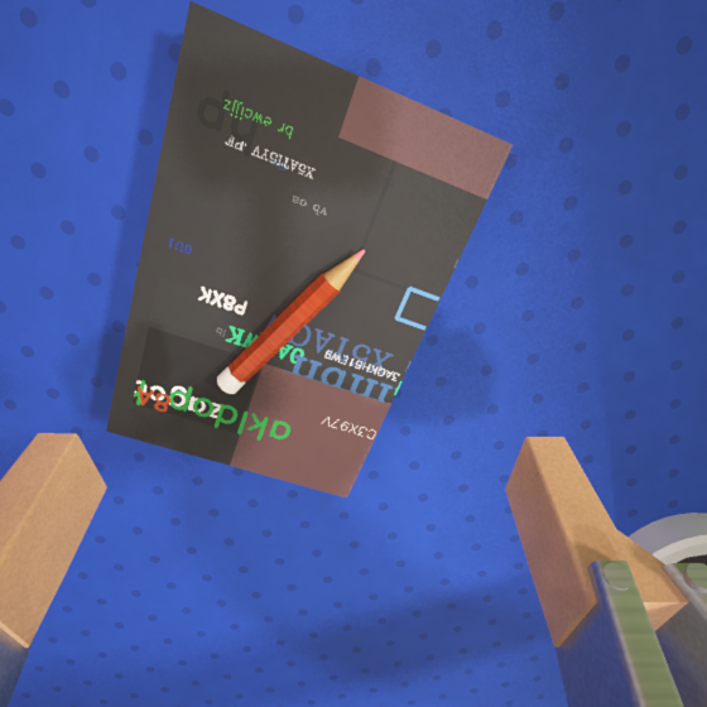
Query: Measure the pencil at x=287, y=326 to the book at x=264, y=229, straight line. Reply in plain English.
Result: Roughly 4cm.
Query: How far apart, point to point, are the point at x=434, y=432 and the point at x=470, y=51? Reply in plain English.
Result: Around 18cm.
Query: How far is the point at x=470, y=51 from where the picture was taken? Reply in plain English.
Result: Looks like 18cm.
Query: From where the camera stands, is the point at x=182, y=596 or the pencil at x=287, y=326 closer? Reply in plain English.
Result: The pencil at x=287, y=326 is closer.
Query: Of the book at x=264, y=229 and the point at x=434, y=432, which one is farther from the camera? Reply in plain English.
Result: It would be the point at x=434, y=432.
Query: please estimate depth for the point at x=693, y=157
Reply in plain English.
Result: Close to 19cm.
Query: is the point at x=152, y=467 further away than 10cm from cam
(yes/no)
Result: yes
